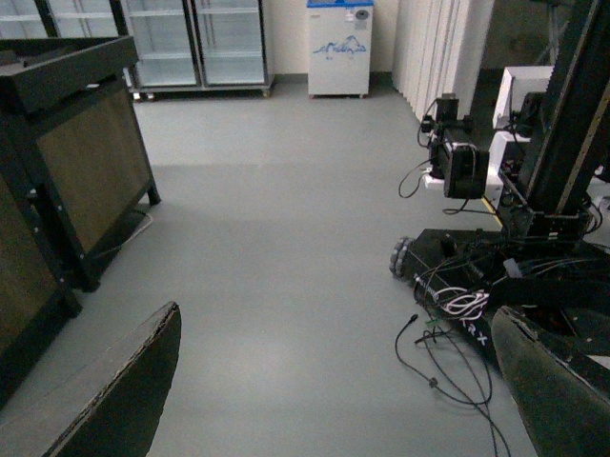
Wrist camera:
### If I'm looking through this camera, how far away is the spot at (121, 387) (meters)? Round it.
0.07 m

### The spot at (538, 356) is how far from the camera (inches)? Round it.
3 in

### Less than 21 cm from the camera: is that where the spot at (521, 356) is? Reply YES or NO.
YES

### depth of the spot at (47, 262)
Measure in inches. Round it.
43 in

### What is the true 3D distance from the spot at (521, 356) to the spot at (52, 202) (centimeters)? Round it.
130 cm

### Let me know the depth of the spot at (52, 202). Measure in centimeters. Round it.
111 cm

